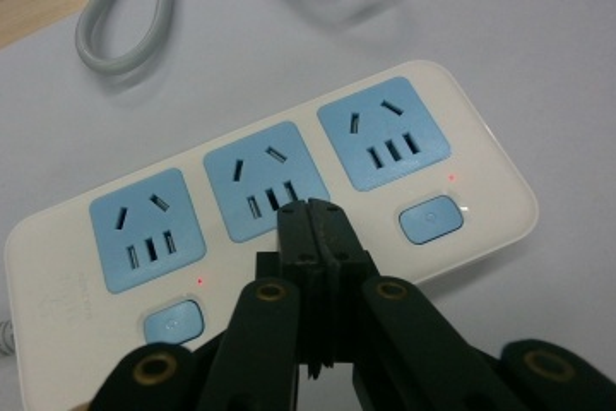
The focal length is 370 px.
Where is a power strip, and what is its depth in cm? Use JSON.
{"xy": [129, 261], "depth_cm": 11.9}
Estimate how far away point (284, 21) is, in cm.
18.3
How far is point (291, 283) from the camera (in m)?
0.07
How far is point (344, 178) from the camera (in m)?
0.12
